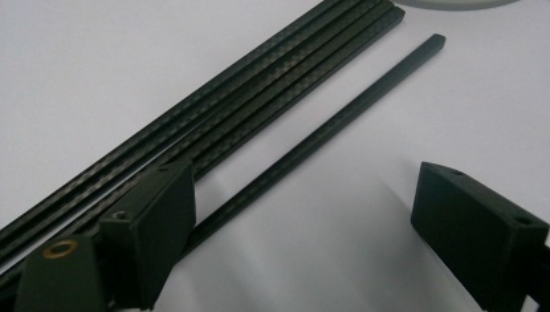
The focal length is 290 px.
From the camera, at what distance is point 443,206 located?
0.076m

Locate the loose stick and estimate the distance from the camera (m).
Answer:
[326,133], 0.115 m

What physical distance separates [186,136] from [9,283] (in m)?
0.067

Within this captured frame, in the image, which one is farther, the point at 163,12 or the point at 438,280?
the point at 163,12

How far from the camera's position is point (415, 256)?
98mm

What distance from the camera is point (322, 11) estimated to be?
13.8 centimetres

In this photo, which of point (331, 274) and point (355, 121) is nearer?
point (331, 274)

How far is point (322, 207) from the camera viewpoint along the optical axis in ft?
0.342

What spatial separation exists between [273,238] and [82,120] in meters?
0.092

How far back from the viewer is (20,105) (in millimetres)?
121

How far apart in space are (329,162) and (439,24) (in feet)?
0.311

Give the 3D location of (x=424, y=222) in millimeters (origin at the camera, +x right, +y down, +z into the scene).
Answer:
(45, 20, 85)

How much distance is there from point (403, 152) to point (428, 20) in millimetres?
76

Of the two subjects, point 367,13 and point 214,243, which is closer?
point 214,243

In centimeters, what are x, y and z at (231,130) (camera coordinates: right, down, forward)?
(-1.7, -1.0, 11.3)

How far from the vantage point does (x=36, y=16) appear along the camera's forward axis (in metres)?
0.142

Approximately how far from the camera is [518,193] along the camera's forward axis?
0.106 m

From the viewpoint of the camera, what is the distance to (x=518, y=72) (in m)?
0.129
